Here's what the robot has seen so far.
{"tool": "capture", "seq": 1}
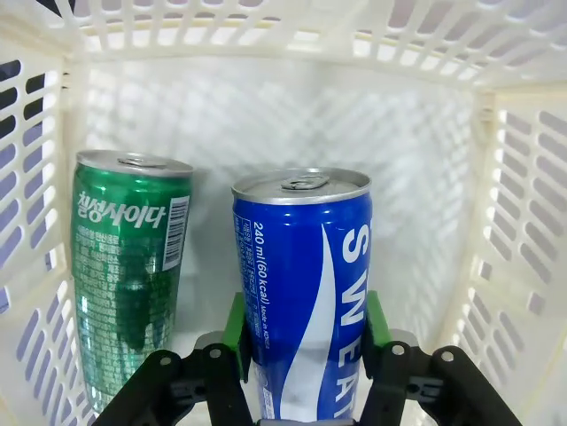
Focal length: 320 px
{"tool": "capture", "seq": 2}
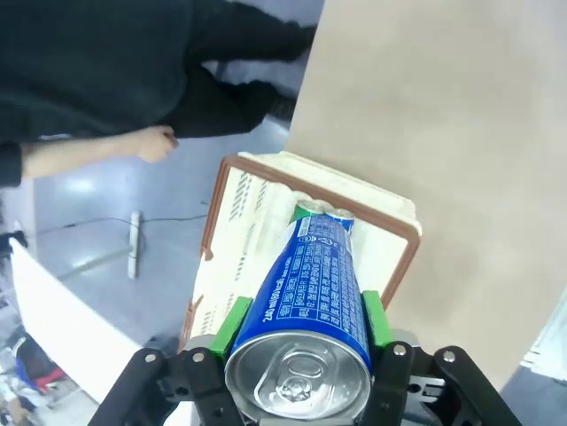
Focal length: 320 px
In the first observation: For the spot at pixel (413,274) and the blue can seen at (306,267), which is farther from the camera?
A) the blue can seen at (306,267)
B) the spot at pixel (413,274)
B
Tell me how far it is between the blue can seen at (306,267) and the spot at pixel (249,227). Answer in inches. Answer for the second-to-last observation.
0.9 inches
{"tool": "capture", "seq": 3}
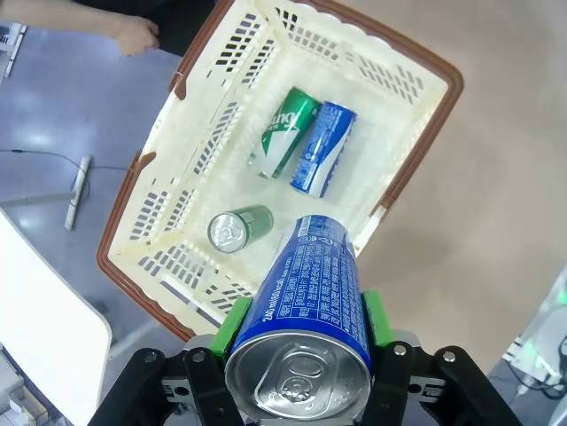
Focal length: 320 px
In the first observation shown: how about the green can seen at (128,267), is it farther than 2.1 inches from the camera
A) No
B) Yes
B
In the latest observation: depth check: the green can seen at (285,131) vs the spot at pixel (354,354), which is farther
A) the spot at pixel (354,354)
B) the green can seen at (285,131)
B
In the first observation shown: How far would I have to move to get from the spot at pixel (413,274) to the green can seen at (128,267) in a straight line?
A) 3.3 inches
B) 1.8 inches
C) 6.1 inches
C
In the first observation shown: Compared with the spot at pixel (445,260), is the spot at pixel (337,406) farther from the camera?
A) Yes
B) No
B
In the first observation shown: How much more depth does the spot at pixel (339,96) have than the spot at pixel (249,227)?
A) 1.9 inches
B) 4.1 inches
A
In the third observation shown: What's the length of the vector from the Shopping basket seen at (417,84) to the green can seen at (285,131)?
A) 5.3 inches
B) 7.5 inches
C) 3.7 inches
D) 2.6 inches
B
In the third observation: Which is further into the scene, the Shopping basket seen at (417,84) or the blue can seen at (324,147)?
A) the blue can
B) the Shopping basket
A
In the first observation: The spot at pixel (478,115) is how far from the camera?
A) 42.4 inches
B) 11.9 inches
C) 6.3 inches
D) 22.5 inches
C
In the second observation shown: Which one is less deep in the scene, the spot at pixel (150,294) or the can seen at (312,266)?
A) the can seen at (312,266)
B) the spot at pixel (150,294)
A
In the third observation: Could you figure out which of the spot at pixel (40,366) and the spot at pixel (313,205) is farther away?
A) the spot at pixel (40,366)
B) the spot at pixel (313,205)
A
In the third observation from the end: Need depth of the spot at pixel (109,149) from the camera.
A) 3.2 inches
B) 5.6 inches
B
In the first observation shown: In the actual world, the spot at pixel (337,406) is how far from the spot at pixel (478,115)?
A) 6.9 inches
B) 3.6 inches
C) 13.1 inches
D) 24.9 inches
A
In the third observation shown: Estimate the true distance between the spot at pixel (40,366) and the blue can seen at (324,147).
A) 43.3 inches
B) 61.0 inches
A
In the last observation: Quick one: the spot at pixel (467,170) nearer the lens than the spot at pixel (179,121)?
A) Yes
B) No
B
